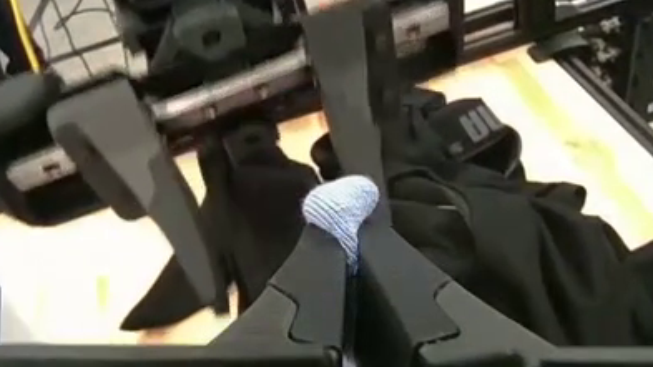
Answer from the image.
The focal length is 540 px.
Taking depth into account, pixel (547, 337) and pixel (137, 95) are 26 cm apart.
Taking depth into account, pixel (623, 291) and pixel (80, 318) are 45 cm apart.
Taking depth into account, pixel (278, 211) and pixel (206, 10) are 25 cm apart.
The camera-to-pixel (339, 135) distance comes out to 17 cm.
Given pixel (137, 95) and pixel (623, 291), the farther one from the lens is pixel (623, 291).
